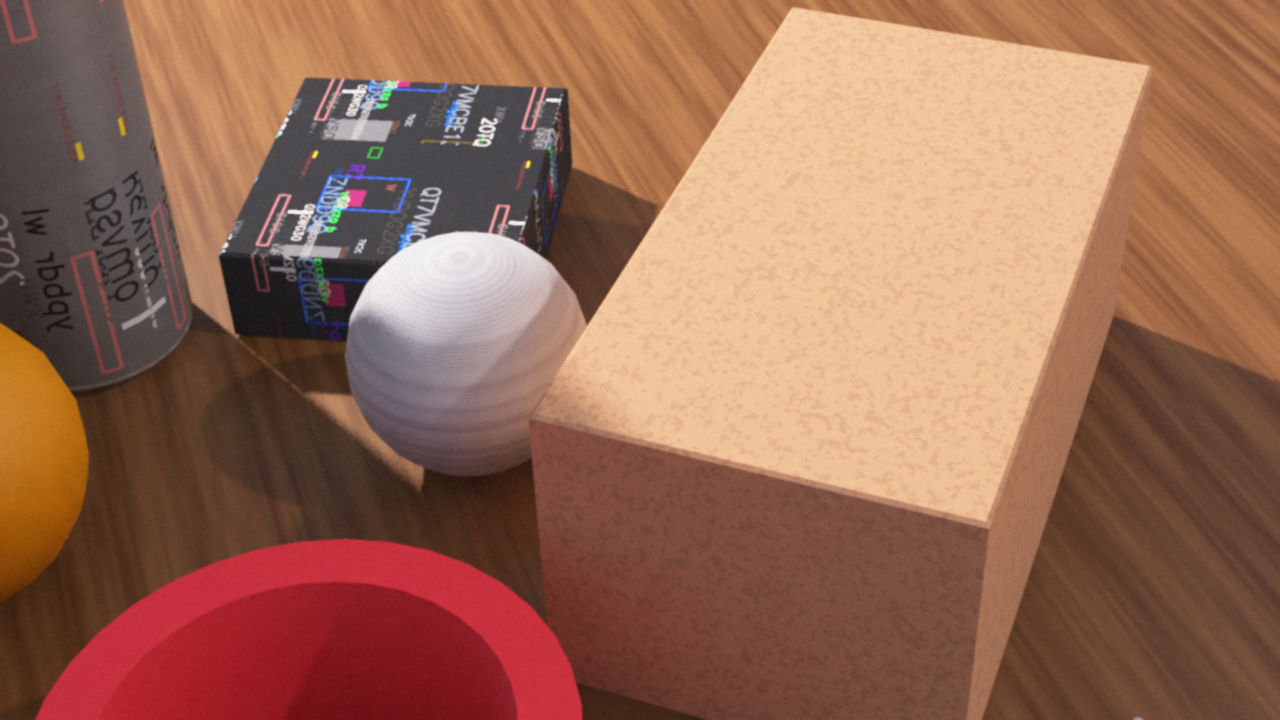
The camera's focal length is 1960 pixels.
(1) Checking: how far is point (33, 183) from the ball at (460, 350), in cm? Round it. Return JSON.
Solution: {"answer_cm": 11}
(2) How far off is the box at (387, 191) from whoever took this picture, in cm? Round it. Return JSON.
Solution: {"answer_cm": 51}
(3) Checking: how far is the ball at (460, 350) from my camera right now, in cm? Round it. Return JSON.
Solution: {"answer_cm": 43}
